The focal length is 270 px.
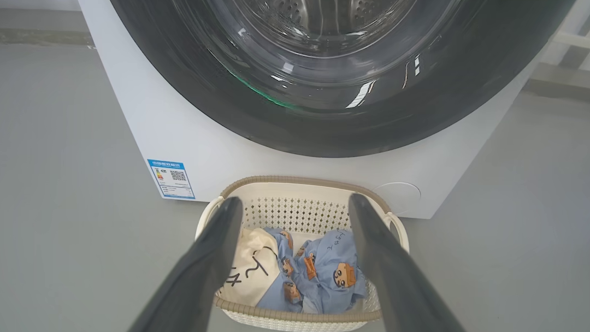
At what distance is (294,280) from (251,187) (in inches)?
6.70

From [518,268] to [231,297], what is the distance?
552mm

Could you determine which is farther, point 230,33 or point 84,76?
point 84,76

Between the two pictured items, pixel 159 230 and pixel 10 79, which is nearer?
pixel 159 230

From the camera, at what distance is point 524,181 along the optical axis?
2.297 feet

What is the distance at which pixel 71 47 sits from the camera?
3.470 ft

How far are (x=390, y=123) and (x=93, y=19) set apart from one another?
0.40 meters

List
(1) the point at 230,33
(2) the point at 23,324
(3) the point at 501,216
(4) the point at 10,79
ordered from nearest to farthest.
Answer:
(1) the point at 230,33, (2) the point at 23,324, (3) the point at 501,216, (4) the point at 10,79

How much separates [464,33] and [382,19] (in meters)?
0.10

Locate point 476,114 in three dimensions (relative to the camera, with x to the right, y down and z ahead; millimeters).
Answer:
(266, -75, 382)

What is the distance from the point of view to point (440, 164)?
1.496 ft

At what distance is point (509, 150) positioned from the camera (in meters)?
0.79

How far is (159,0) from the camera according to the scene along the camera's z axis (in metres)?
0.28

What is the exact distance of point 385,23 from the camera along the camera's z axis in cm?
34.0

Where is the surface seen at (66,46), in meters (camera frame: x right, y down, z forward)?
(-0.927, -0.485, 1.058)

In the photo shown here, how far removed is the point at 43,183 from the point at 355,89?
2.292 feet

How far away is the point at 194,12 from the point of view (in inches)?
11.97

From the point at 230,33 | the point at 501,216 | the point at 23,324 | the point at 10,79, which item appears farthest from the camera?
the point at 10,79

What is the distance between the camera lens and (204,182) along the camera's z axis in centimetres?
52.2

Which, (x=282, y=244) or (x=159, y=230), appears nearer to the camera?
(x=282, y=244)

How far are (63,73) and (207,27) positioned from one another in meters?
0.94

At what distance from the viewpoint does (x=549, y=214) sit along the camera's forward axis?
0.62 metres

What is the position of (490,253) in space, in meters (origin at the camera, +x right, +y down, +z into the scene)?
(0.401, 0.180, 0.541)
